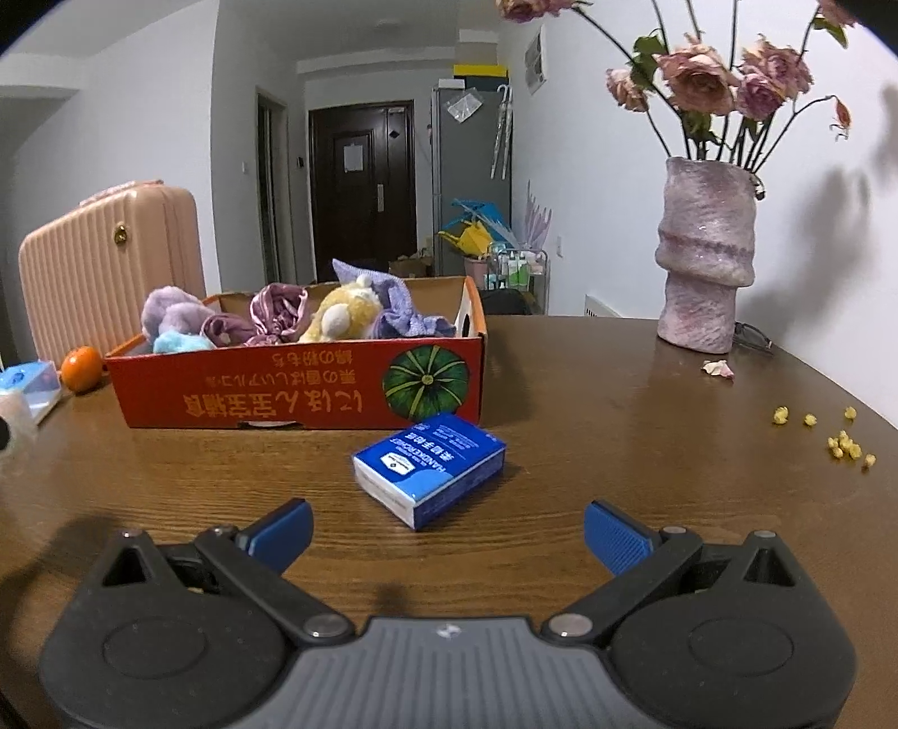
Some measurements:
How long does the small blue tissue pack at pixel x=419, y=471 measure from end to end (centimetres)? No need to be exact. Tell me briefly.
Estimated 7 cm.
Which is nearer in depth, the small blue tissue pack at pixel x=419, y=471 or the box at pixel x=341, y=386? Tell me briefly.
That would be the small blue tissue pack.
